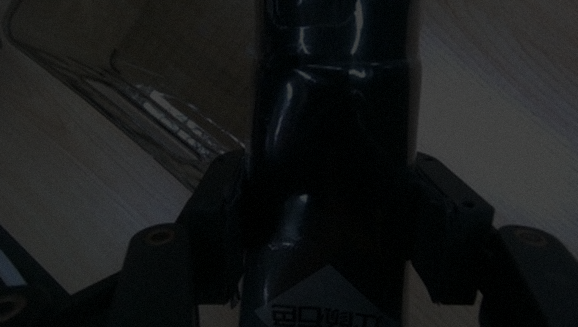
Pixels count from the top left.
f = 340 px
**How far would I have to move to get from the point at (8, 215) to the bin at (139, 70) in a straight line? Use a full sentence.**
A string stretched from the point at (8, 215) to the bin at (139, 70) would measure 16.3 cm.

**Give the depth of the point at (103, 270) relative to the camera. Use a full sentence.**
The camera is separated from the point at (103, 270) by 26.1 cm.

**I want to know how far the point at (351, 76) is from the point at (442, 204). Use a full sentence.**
The point at (442, 204) lies at a distance from the point at (351, 76) of about 3.3 cm.

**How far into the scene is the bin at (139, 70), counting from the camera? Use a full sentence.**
The range from the camera to the bin at (139, 70) is 24.6 cm.

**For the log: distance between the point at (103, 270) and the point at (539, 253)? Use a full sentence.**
The actual distance between the point at (103, 270) and the point at (539, 253) is close to 28.1 cm.

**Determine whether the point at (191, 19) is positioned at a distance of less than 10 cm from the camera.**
No

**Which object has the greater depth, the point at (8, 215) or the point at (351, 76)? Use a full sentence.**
In terms of distance to the camera, between the point at (8, 215) and the point at (351, 76) the larger belongs to the point at (8, 215).

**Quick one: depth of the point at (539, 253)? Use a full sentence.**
The point at (539, 253) has a depth from the camera of 6.1 cm.

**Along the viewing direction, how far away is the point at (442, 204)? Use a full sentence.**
In camera coordinates, the point at (442, 204) has a depth of 7.2 cm.

